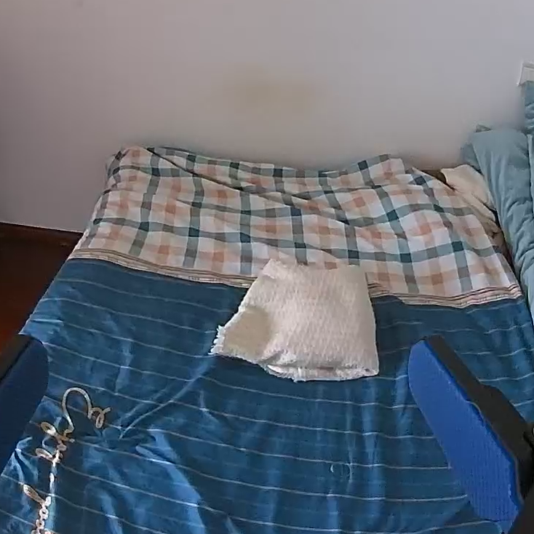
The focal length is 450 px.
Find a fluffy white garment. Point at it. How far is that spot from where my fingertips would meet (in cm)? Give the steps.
Where the fingertips would meet: pixel (226, 319), depth: about 13.1 cm
Fluffy white garment: pixel (305, 321), depth: about 87.4 cm
Ahead = object depth - fingertip depth = 87.4 - 13.1 = 74.3 cm
Right of the fingertips: about 15.9 cm
Down from the fingertips: about 20.6 cm
Total distance = sqrt(ahead^2 + right^2 + down^2) = sqrt(74.3^2 + 15.9^2 + 20.6^2) = 78.7 cm
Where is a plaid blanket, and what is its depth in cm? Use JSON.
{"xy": [176, 213], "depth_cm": 119.8}
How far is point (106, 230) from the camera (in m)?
1.136
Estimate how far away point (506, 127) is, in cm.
117.4
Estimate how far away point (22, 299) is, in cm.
149.5
